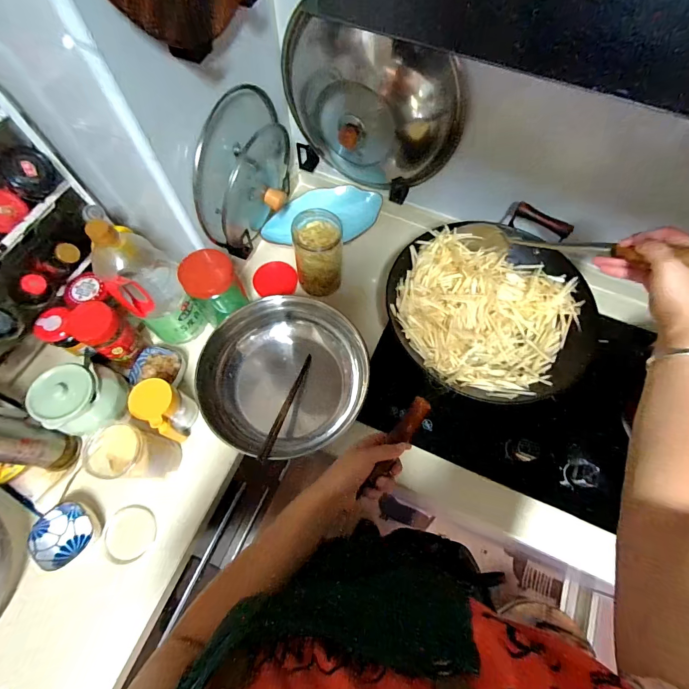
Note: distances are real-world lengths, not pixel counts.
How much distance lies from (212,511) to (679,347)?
731 mm

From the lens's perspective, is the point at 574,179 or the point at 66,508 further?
the point at 574,179

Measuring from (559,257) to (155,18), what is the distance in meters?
0.687

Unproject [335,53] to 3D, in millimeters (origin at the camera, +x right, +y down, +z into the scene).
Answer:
(-17, -524, 652)

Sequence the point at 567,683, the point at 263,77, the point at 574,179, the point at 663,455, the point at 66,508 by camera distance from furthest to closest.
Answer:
the point at 574,179 → the point at 263,77 → the point at 66,508 → the point at 663,455 → the point at 567,683

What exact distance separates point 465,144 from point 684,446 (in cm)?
78.7

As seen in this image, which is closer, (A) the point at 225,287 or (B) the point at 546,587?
(A) the point at 225,287

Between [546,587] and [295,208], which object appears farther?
[546,587]

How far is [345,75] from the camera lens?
67.6 cm

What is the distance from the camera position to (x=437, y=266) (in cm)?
67.2

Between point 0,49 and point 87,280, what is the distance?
32.6 cm

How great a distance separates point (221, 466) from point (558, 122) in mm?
967

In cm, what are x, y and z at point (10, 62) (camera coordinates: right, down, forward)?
(-45.5, -38.4, 49.2)

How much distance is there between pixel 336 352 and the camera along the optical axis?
2.248 ft

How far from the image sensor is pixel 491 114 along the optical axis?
0.815 m

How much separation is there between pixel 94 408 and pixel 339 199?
2.118 feet

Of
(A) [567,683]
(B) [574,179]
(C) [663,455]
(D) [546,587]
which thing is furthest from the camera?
(D) [546,587]

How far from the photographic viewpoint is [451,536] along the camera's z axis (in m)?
1.297

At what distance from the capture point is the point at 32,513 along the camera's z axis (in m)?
0.586

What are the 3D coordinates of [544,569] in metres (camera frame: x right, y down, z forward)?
(0.706, 0.796, 1.250)

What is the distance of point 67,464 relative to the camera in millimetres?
635

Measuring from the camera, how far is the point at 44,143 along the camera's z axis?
1.805 ft

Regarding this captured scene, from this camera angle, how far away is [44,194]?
0.567 metres
